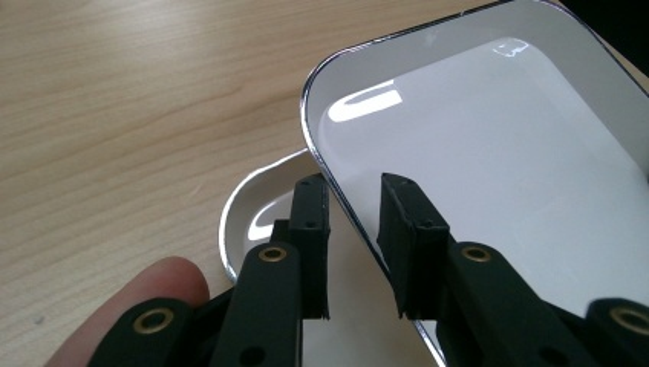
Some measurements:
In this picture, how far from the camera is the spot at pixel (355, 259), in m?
0.147 m
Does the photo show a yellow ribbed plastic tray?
no
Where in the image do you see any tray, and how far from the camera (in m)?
(490, 153), 0.162 m
